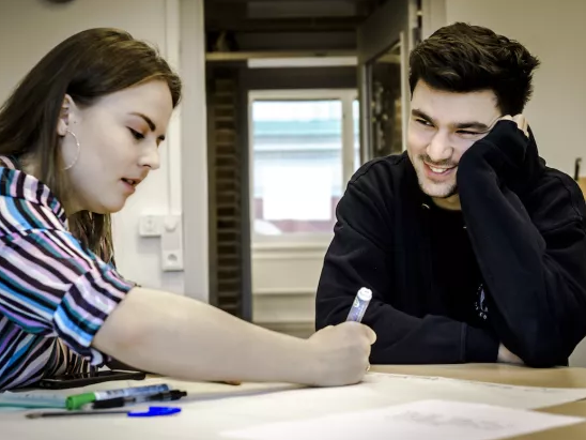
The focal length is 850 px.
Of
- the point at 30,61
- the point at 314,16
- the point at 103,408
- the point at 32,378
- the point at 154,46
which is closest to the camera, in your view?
the point at 103,408

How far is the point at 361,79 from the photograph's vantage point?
14.6 ft

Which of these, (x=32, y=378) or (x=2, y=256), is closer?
(x=2, y=256)

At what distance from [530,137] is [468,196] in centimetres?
25

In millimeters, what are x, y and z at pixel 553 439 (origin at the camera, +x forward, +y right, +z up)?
(806, 247, -208)

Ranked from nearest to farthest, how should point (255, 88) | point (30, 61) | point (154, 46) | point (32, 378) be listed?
1. point (32, 378)
2. point (154, 46)
3. point (30, 61)
4. point (255, 88)

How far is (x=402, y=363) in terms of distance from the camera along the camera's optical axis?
1.49 meters

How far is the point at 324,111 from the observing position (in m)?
8.18

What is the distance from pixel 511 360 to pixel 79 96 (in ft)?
2.84

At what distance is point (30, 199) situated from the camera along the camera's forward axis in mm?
1047

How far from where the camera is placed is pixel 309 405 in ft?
3.24

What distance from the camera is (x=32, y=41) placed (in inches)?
138

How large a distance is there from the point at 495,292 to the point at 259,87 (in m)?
6.16

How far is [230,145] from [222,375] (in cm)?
618

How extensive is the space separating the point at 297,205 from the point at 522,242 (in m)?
6.61

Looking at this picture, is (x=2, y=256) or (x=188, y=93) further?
(x=188, y=93)

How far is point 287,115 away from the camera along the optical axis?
8167 mm

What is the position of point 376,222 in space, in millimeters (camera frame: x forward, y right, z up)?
(1767, 175, -4)

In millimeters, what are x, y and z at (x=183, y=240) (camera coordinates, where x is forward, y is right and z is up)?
(3445, -447, -83)

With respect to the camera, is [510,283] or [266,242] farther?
[266,242]

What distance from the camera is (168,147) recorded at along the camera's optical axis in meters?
3.46

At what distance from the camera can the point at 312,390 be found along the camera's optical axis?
1.11 m

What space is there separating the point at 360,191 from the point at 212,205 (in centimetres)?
503
